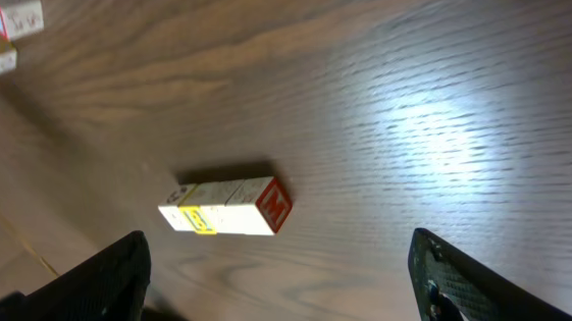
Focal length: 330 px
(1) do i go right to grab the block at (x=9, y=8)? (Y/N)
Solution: N
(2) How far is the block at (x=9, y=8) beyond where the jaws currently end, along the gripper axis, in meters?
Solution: 0.188
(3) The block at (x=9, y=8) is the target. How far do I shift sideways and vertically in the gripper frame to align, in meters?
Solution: left by 0.197; up by 0.056
